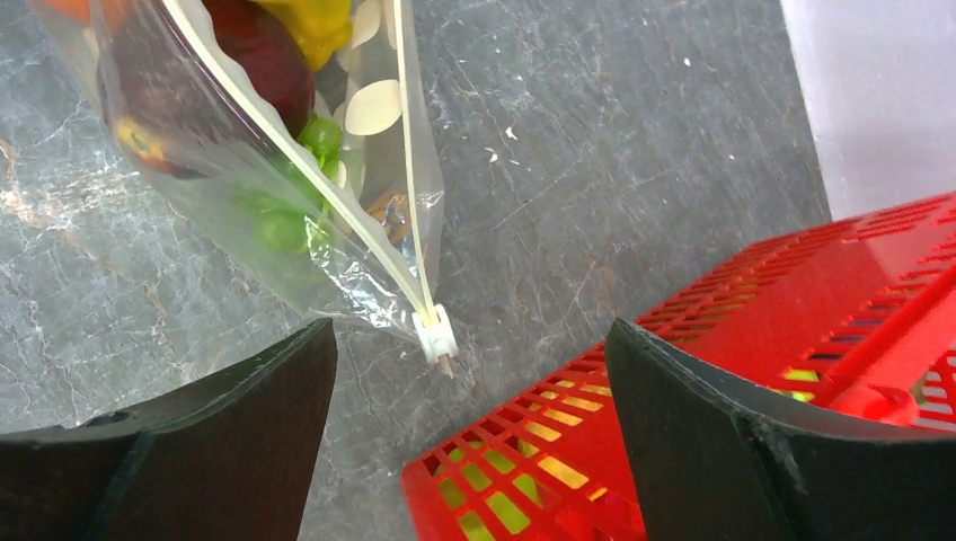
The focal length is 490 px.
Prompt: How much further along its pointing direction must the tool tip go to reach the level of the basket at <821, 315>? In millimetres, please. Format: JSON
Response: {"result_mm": 51}

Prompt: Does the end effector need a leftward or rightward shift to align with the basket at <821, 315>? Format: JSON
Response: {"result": "right"}

